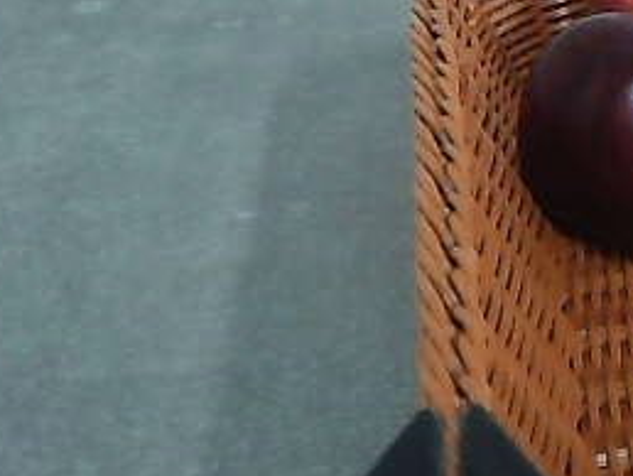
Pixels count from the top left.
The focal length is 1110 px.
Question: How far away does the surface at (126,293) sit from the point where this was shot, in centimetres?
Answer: 34.8 centimetres

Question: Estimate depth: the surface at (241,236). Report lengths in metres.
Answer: 0.363 metres

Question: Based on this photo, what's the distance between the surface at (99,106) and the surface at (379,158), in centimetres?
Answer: 12.3 centimetres

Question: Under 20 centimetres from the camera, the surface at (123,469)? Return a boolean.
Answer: false

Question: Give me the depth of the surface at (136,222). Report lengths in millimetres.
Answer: 377 millimetres

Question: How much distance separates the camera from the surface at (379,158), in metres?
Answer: 0.390 metres

